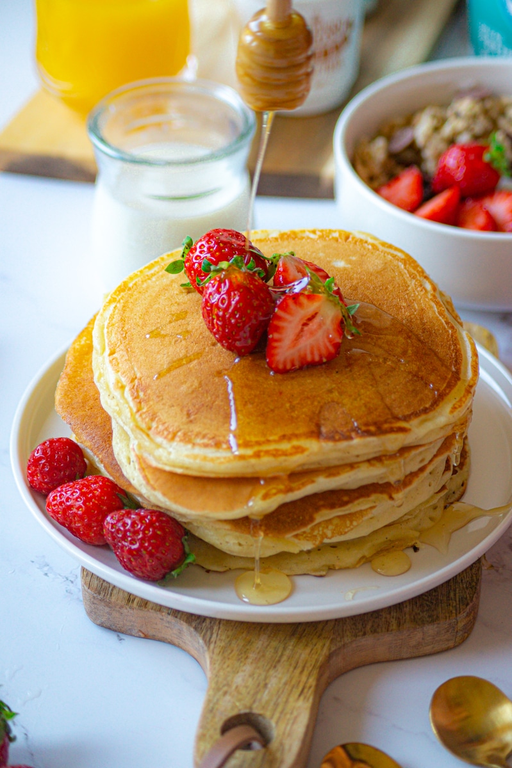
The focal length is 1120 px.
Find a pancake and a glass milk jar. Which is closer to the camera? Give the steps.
Pancake: pixel (200, 488), depth ≈ 37.8 cm
Glass milk jar: pixel (166, 169), depth ≈ 47.9 cm
Depths: 37.8 < 47.9
Closer to the camera: pancake
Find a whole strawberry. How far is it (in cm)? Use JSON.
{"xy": [216, 254], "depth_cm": 40.1}
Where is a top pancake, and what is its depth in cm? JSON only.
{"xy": [299, 406], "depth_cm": 38.3}
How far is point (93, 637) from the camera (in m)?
0.400
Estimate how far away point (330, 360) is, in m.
0.397
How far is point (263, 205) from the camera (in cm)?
61.4
